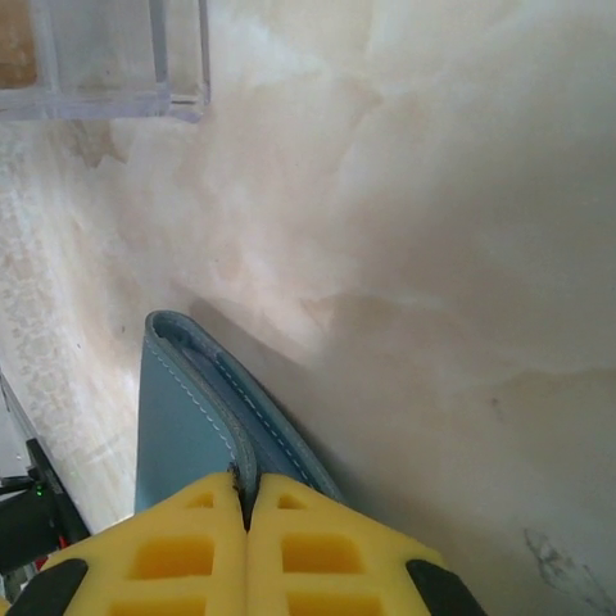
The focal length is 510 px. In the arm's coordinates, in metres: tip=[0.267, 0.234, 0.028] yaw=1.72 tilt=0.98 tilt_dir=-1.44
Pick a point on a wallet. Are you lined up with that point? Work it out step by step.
Wallet: pixel (208, 417)
Spot straight below the gripper: (305, 476)
Offset right in the picture: about -0.019 m
Offset up in the picture: about 0.007 m
Picture right, in the arm's axes = (cos(yaw), sin(yaw)) = (cos(1.72), sin(1.72)) = (-0.149, 0.989)
Picture up, in the arm's axes = (-sin(yaw), cos(yaw)) = (-0.989, -0.149)
Move = offset right * picture right + offset up * picture up = -0.019 * (-0.149, 0.989) + 0.007 * (-0.989, -0.149) = (-0.004, -0.020) m
New position = tip + move = (0.267, 0.234) + (-0.004, -0.020) = (0.263, 0.214) m
Distance to move = sqrt((-0.004)^2 + (-0.020)^2) = 0.02040 m
Lined up (within 0.02 m)? 0.02040 >= 0.02, so no
